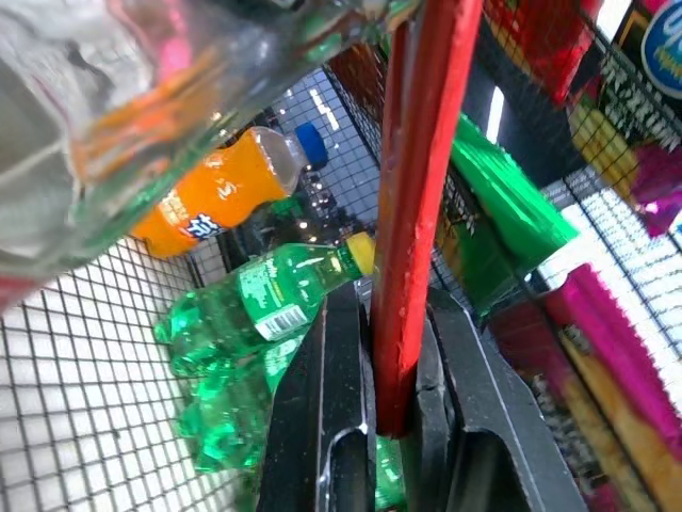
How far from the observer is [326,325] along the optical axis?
7.5 centimetres

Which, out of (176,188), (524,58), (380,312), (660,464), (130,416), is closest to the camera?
(380,312)

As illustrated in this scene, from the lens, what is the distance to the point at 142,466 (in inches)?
8.45

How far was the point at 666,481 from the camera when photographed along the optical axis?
0.490ft

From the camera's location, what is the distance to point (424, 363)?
68mm

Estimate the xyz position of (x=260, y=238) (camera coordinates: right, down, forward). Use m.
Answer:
(-0.080, -0.018, 0.449)

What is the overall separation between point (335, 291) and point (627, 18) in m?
0.309

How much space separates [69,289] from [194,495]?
13.7 cm

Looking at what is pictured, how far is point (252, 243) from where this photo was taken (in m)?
0.451

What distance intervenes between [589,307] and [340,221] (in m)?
0.317

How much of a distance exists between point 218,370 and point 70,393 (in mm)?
99

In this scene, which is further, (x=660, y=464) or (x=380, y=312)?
(x=660, y=464)

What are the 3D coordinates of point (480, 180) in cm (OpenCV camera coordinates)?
(5.7, -3.0, 16.8)

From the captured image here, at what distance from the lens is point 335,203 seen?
1.455 ft

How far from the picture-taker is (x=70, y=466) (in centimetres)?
17.6

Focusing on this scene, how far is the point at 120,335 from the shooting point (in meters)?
0.250

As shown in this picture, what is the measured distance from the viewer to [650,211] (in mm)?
310

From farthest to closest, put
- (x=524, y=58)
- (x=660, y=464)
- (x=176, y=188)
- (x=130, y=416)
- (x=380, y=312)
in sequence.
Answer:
(x=524, y=58), (x=176, y=188), (x=130, y=416), (x=660, y=464), (x=380, y=312)

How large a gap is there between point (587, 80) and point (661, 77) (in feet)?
0.195

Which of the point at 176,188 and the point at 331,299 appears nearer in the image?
the point at 331,299

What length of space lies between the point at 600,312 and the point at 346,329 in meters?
0.113

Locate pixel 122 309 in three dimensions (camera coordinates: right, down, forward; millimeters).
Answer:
(-135, 34, 263)

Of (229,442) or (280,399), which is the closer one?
(280,399)
